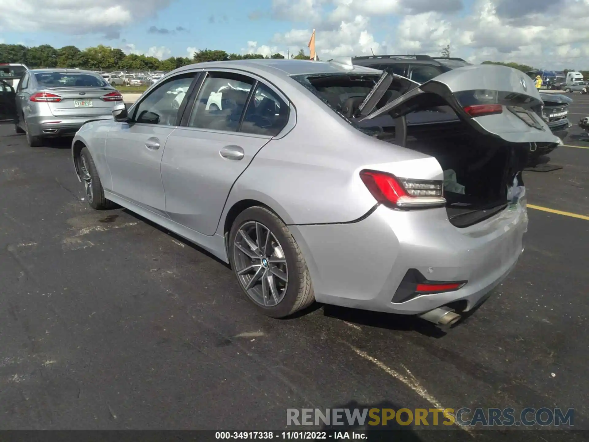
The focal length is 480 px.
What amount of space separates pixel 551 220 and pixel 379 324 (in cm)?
326

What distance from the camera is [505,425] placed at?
235 cm

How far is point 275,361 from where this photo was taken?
2826 millimetres

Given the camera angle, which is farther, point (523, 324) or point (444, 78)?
point (523, 324)

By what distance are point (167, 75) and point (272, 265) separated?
2.16m

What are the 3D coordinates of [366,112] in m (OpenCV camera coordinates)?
(0.44, -0.66, 2.94)

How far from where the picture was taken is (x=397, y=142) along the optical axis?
3.08 meters

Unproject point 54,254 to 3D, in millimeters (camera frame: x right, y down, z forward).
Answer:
(-2220, 308, 4434)

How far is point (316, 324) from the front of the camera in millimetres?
3230

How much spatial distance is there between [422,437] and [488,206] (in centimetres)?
164

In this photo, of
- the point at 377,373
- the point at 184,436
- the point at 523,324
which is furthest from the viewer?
the point at 523,324

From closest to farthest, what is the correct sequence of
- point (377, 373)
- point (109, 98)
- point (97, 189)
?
point (377, 373) → point (97, 189) → point (109, 98)

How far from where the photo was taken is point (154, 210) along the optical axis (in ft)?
14.1

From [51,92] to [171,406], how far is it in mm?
8811

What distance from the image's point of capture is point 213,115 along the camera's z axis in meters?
3.69

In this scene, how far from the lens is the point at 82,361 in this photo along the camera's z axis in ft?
9.28

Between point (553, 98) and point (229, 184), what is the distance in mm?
7471

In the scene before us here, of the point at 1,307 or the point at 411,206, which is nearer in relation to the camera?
the point at 411,206

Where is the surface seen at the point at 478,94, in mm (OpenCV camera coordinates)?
(995, -682, 2592)

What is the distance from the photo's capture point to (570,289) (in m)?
3.75

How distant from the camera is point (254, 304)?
3369 mm

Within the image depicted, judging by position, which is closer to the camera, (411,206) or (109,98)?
(411,206)

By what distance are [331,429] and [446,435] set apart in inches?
21.5
